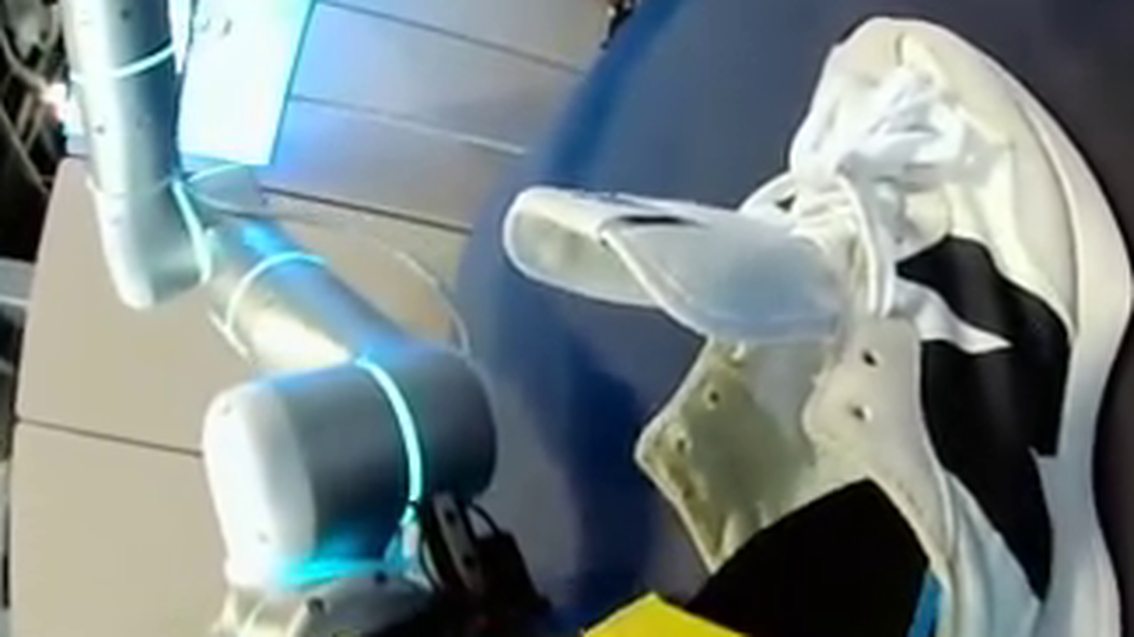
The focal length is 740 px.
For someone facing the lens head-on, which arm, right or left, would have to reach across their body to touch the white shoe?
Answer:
right
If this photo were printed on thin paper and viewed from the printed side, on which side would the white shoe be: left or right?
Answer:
right
